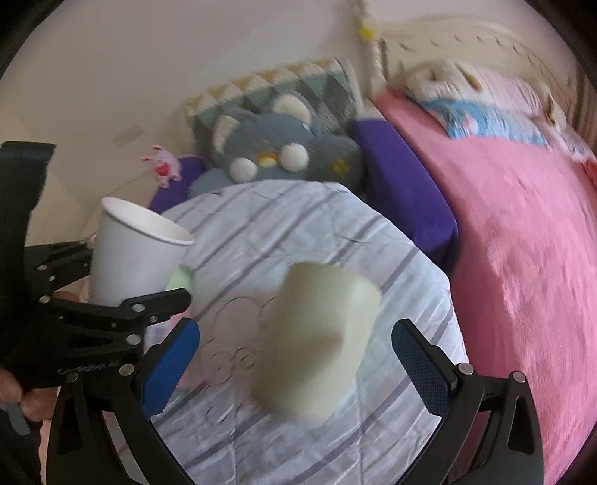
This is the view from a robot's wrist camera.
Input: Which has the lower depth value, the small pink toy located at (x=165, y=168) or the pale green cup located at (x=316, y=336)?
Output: The pale green cup.
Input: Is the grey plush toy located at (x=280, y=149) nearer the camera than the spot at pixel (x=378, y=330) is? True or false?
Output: False.
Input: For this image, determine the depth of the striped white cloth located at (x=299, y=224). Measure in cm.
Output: Roughly 27.4 cm.
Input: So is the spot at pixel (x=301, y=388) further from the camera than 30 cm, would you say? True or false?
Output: False.
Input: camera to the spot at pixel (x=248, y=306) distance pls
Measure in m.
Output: Roughly 0.227 m.
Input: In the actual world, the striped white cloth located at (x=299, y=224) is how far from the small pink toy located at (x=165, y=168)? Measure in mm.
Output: Roughly 710 mm.
